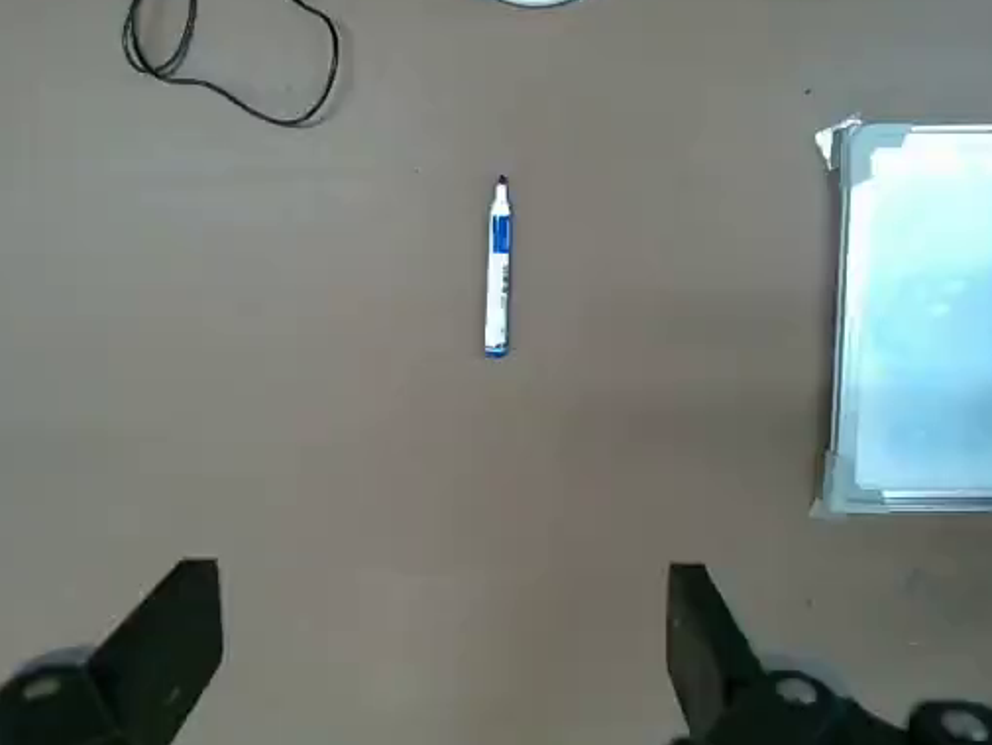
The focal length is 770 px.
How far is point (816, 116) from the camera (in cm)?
56.8
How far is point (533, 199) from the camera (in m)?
0.581
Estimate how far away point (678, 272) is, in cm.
58.5
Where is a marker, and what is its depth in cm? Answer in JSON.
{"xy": [499, 209], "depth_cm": 57.8}
